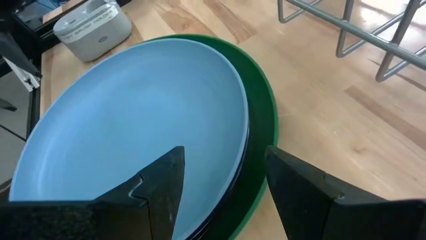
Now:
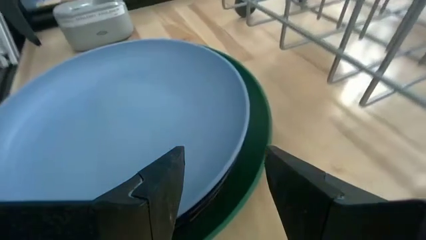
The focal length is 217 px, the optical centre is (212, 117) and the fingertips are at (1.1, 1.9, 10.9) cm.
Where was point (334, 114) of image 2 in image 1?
[352, 84]
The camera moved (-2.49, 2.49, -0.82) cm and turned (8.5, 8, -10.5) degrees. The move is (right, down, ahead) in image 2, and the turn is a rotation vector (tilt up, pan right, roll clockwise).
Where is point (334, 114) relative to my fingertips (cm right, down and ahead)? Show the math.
In image 1: (352, 84)
Lens distortion: small
Without the rotation = (352, 84) rotated by (-8.5, -8, 10.5) degrees = (313, 139)
Shift in y = 139 − 114 = 25 px
Pixels from centre = 139 − 117 = 22 px
Depth = (focal length × move down − pixels from centre × move ahead) ÷ shift = (217 × 2.49 − 22 × (-0.82)) ÷ 25 = (540.33 − (-18.04)) ÷ 25 = 558.37 ÷ 25 = 22.3 cm
Right of the camera ≈ 12.7 cm
Down from the camera ≈ -0.4 cm
From the fingertips = (right, down, depth) − fingertips = (12.7, -0.4, 22.3) − (1.1, 1.9, 10.9) = (11.6, -2.3, 11.4) cm
Between the fingers? no
